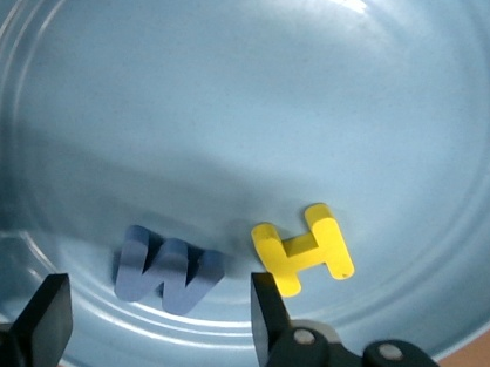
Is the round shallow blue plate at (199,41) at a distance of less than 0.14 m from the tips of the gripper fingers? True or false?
True.
